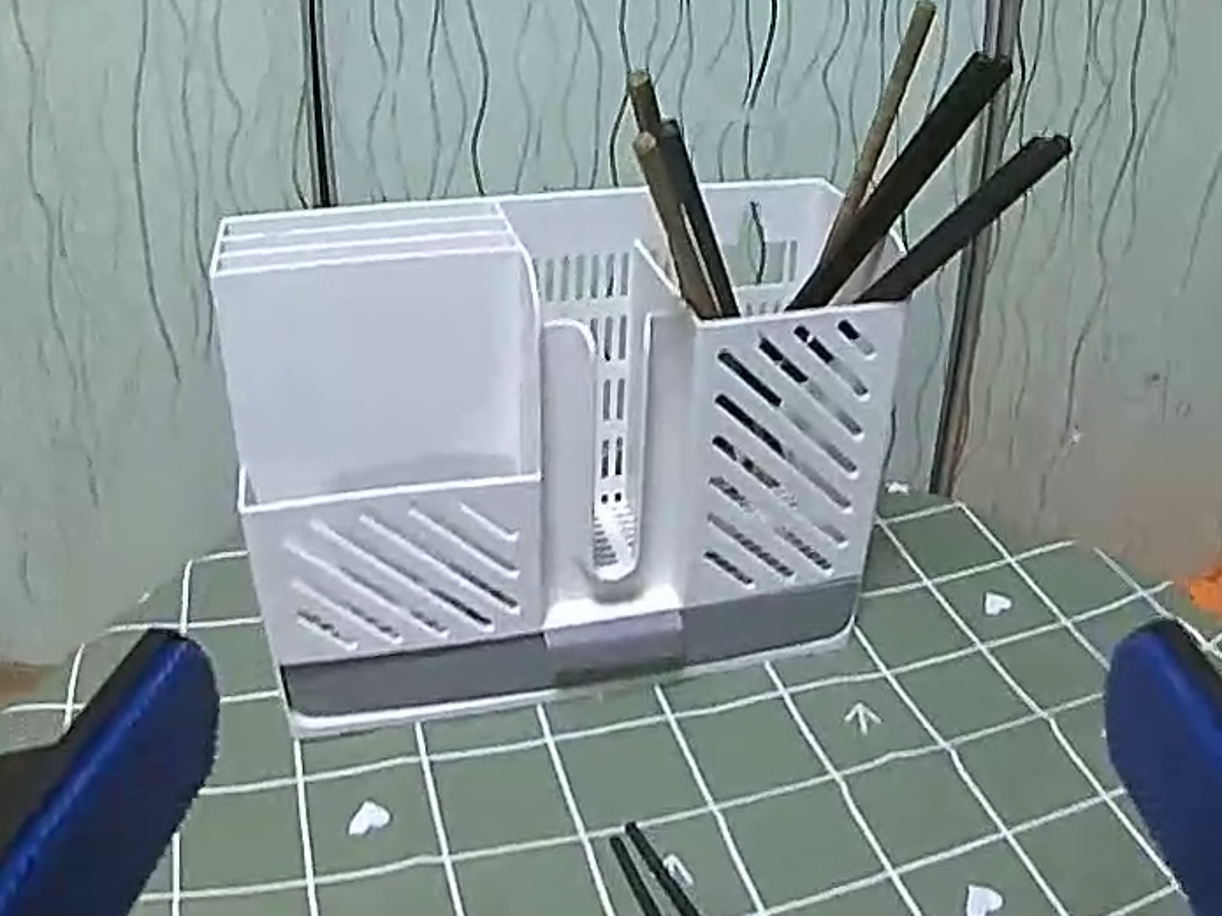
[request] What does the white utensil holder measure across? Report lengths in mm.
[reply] About 240 mm
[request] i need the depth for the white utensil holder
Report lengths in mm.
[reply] About 373 mm
